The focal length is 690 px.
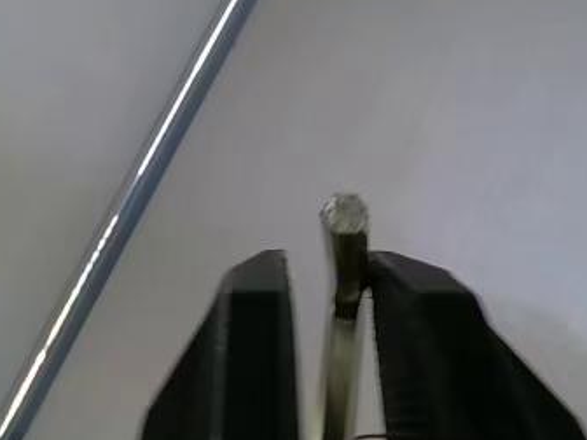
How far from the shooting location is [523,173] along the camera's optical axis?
72.2 cm

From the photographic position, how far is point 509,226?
0.71 metres

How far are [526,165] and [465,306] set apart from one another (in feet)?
2.24

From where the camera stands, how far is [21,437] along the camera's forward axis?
2.821ft

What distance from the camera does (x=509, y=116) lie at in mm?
751

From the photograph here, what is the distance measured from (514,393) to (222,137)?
83.4 centimetres

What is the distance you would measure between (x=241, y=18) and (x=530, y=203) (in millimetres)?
450

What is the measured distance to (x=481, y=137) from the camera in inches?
29.76

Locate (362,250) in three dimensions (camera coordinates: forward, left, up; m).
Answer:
(0.100, -0.010, -0.004)

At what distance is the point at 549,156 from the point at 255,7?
1.422 feet

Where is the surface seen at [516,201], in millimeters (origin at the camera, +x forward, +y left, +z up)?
(716, -221, 18)

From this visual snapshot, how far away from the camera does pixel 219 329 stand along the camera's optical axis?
73 mm

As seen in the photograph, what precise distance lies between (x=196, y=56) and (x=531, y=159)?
0.44 meters

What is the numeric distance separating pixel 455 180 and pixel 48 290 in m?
0.53

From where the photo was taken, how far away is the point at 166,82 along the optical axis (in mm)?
907

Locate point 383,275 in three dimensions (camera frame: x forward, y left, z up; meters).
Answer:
(0.095, -0.012, -0.007)

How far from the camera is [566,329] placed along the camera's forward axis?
0.66m

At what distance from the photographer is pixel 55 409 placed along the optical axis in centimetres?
85.7
